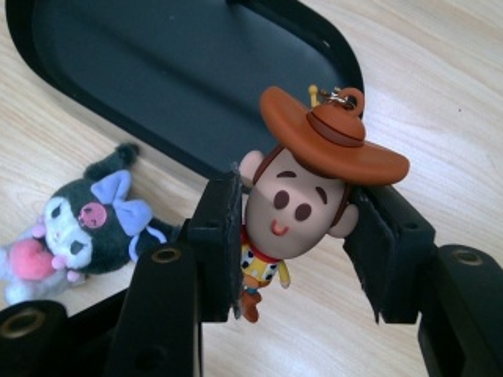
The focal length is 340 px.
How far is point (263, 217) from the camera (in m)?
0.09
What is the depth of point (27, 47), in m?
0.28
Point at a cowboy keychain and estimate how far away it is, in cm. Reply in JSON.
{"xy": [323, 161], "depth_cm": 8.1}
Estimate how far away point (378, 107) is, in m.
0.29
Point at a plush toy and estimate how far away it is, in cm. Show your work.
Pixel: (93, 231)
Opposite edges: (53, 196), (99, 273)
Apparent size = √((99 − 53)² + (273 − 196)²) = 90 px
Real size ≈ 6.5 cm
Distance = focal length × real size / apparent size = 340 × 6.5 / 90 = 24.6 cm
